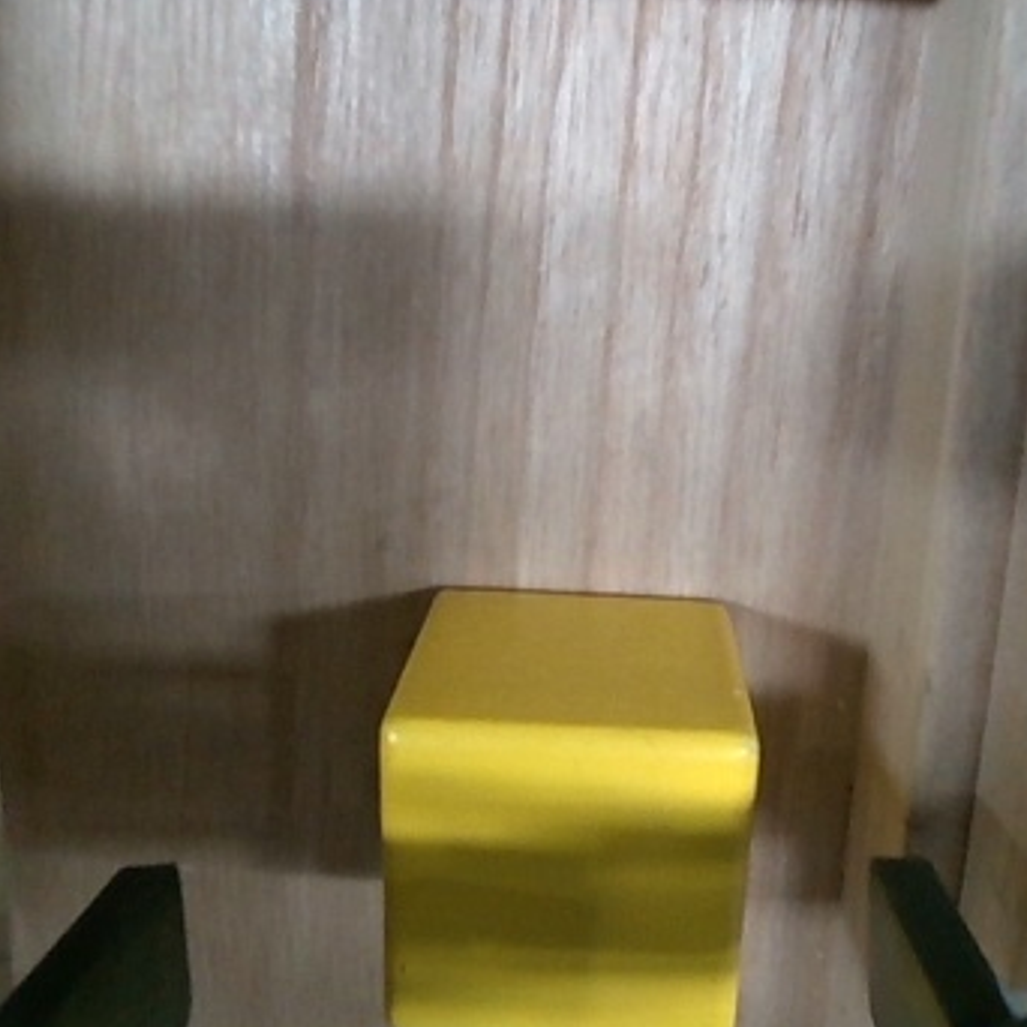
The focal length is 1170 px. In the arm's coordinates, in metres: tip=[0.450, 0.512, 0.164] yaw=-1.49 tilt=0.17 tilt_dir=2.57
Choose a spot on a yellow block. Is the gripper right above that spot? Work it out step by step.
Yellow block: pixel (572, 815)
Spot straight below the gripper: (528, 881)
Offset right in the image ≈ 0.009 m
Offset up in the image ≈ 0.020 m
Image right, in the arm's axes = (cos(yaw), sin(yaw)) = (cos(-1.49), sin(-1.49)) = (0.081, -0.997)
Image up, in the arm's axes = (-sin(yaw), cos(yaw)) = (0.997, 0.081)
Move = offset right * image right + offset up * image up = 0.009 * (0.081, -0.997) + 0.020 * (0.997, 0.081) = (0.021, -0.007) m
New position = tip + move = (0.450, 0.512) + (0.021, -0.007) = (0.471, 0.505) m
Distance to move = sqrt(0.021^2 + (-0.007)^2) = 0.022 m
Lined up (within 0.02 m)? 0.022 >= 0.02, so no
